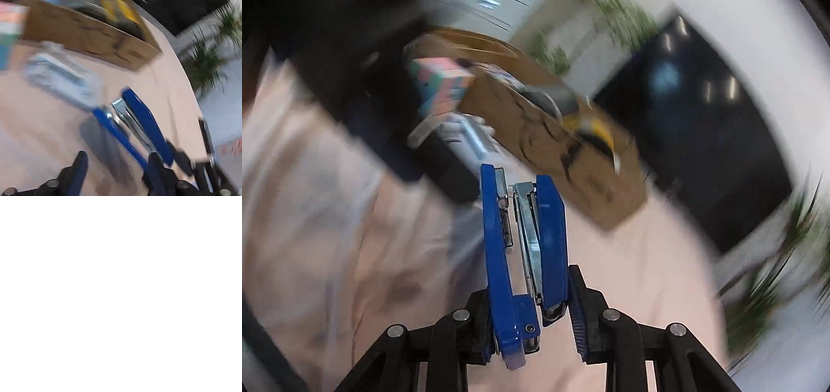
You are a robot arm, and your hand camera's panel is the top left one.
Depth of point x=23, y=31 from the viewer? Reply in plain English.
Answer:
Approximately 175mm.
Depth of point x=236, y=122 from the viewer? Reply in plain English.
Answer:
Approximately 1214mm.
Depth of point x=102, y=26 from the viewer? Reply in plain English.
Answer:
Approximately 219mm.
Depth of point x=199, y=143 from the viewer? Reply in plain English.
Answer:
Approximately 494mm.
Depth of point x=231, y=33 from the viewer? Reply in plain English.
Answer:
Approximately 927mm.
